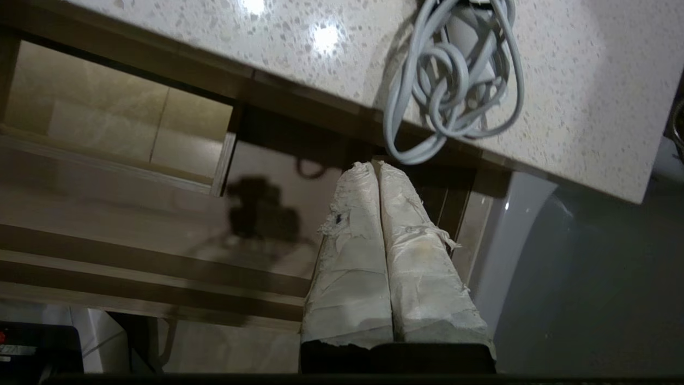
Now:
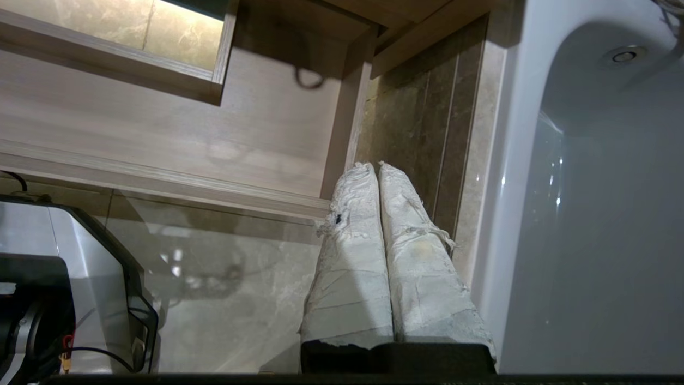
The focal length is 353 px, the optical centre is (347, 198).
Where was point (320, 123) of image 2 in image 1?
[317, 211]
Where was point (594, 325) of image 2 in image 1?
out of view
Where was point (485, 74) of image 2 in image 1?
[466, 223]
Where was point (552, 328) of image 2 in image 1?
out of view
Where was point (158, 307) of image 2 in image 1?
[162, 345]
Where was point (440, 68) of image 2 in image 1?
[432, 191]
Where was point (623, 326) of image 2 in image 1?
out of view
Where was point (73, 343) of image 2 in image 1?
out of view
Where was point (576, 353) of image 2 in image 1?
out of view
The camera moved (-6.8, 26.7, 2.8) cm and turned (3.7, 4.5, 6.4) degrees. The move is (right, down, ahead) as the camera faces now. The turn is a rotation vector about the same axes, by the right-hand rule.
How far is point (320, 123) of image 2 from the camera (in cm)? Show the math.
Match in image 1: (317, 211)
Lens distortion: small
Without the rotation = (317, 211) rotated by (-3.7, -4.5, -6.4) degrees = (292, 239)
Parallax in y = 239 - 123 = 116 px
Pixels from centre = 239 - 198 = 41 px
Depth = (focal length * move down - pixels from centre * move ahead) / parallax = (353 * 26.7 - 41 * 2.8) / 116 = (9425.1 - 114.8) / 116 = 9310.3 / 116 = 80.3 cm
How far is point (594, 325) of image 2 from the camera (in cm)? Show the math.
Match in image 1: out of view, so can't triangulate
Depth ~ 102.7 cm
